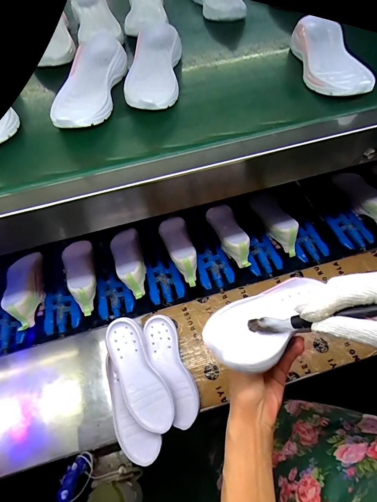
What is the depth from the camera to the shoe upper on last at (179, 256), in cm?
75.0
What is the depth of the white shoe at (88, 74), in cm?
44.3
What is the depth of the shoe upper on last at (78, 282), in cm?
71.5
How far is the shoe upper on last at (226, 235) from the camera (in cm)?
75.1
